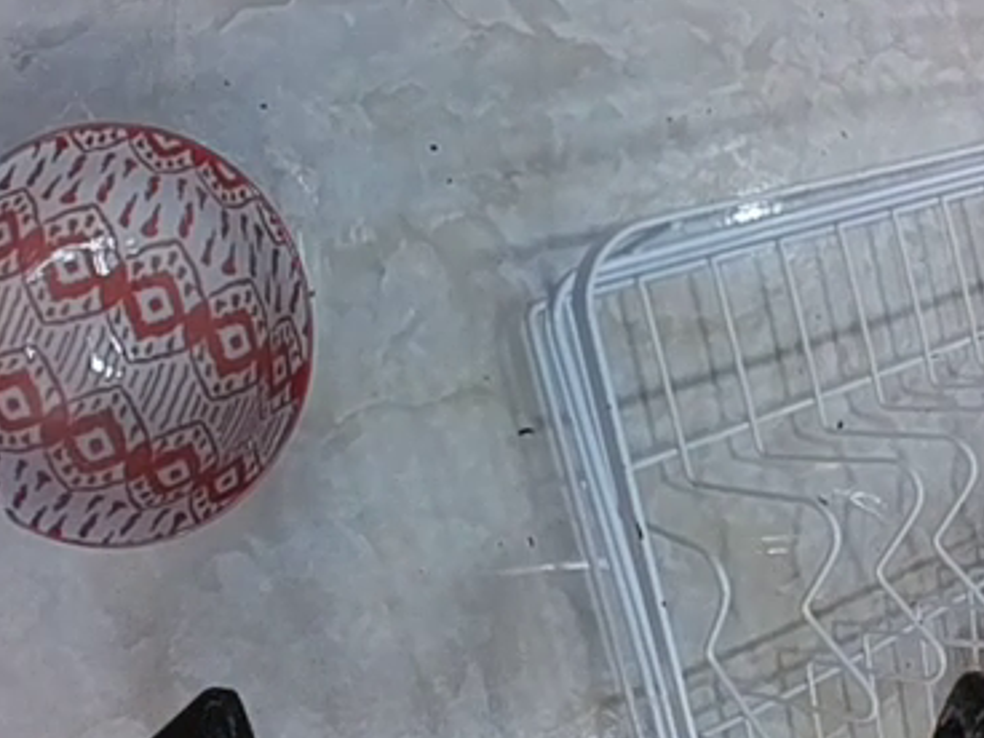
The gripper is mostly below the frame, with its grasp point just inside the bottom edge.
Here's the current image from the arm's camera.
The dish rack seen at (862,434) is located 31.4 centimetres from the end effector's fingertips.
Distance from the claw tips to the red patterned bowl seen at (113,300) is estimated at 18.2 centimetres.
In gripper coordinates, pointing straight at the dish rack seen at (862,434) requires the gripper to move down.
